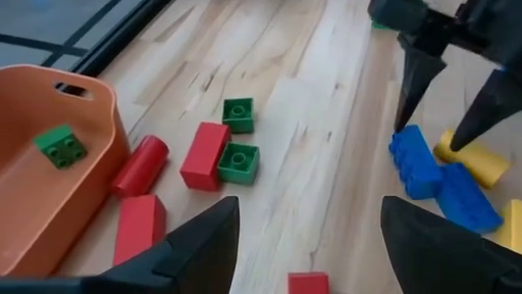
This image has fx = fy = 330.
Does the right half of the photo contain less or more of the yellow block at (x=483, y=161) than the left half?
[A] less
[B] more
Answer:
B
If the blue brick at (x=463, y=202) were slid right in the camera's view with the gripper held still, would the two get closer?
[A] no
[B] yes
Answer:
A
